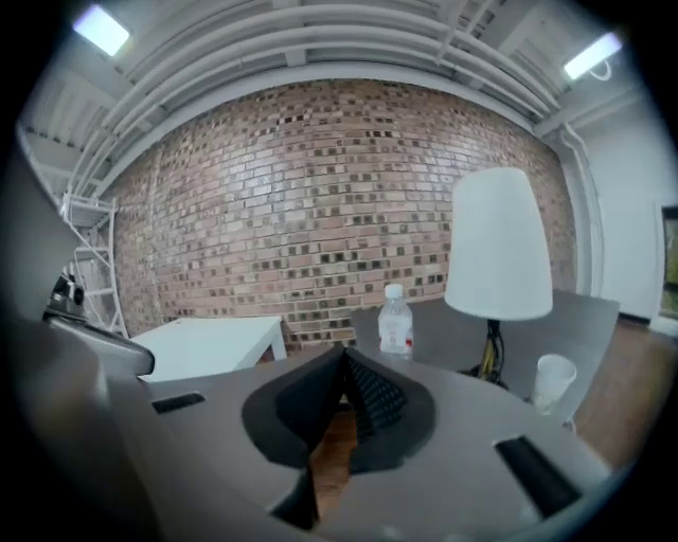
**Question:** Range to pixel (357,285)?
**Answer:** Around 84.6 centimetres

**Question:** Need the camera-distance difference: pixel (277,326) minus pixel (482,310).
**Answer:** Around 62.7 centimetres

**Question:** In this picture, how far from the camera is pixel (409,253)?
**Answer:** Around 84.0 centimetres

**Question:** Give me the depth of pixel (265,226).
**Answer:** Around 81.4 centimetres

